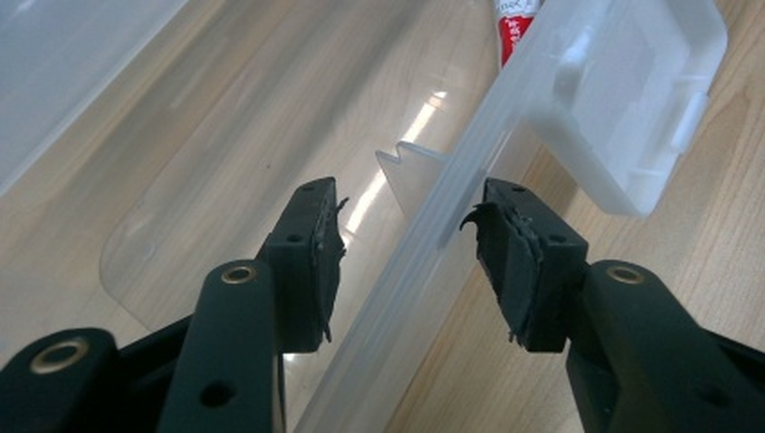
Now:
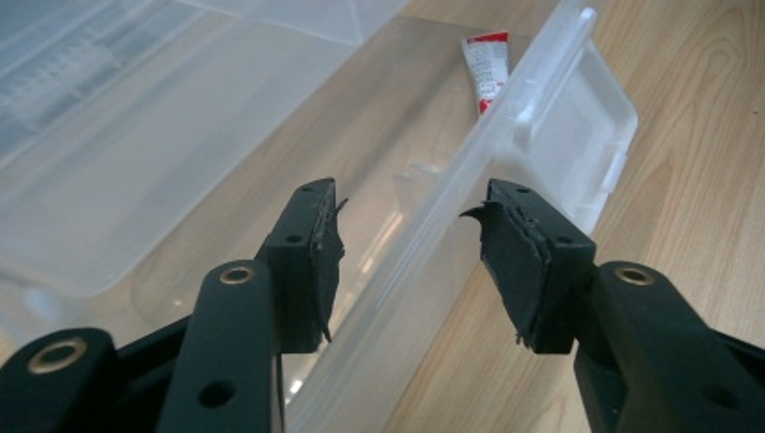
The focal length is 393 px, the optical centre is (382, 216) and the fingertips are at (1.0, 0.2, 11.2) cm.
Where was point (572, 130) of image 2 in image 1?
[633, 64]
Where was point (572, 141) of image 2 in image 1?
[630, 79]
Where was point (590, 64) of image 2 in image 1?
out of view
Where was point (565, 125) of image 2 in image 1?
[623, 56]
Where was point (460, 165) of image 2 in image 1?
[472, 144]
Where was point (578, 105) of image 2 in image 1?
[642, 24]
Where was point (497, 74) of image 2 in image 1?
out of view
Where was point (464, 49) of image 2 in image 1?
out of view
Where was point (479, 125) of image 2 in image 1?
[503, 72]
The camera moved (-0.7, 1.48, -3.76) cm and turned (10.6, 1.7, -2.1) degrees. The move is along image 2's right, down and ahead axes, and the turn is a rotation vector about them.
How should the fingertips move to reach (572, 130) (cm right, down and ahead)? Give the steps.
Match in image 1: (633, 64)
Lens distortion: small
With the camera's turn undone = (633, 64) rotated by (-10.6, -1.7, 2.1) degrees = (609, 153)
Parallax in x = 609 - 572 = 37 px
Pixels from centre = 609 - 382 = 227 px
Depth = (focal length * move right - pixels from centre * move ahead) / parallax = (393 * (-0.7) - 227 * (-3.76)) / 37 = (-275.1 - (-853.52)) / 37 = 578.42 / 37 = 15.6 cm
Right of the camera = (x - centre x) * depth / focal length = (572 - 382) * 15.6 / 393 = 7.5 cm
Down from the camera = (y - centre y) * depth / focal length = (130 - 216) * 15.6 / 393 = -3.4 cm
Offset = (right, down, depth) - fingertips = (7.5, -3.4, 15.6) - (1.0, 0.2, 11.2) = (6.5, -3.6, 4.4) cm
Would closing now pinch that exact spot? no
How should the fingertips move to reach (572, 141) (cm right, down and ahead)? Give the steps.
Match in image 1: (630, 79)
Lens distortion: small
With the camera's turn undone = (630, 79) rotated by (-10.6, -1.7, 2.1) degrees = (607, 166)
Parallax in x = 607 - 572 = 35 px
Pixels from centre = 607 - 382 = 225 px
Depth = (focal length * move right - pixels from centre * move ahead) / parallax = (393 * (-0.7) - 225 * (-3.76)) / 35 = (-275.1 - (-846)) / 35 = 570.9 / 35 = 16.3 cm
Right of the camera = (x - centre x) * depth / focal length = (572 - 382) * 16.3 / 393 = 7.9 cm
Down from the camera = (y - centre y) * depth / focal length = (141 - 216) * 16.3 / 393 = -3.1 cm
Offset = (right, down, depth) - fingertips = (7.9, -3.1, 16.3) - (1.0, 0.2, 11.2) = (6.9, -3.3, 5.1) cm
Would closing now pinch that exact spot? no
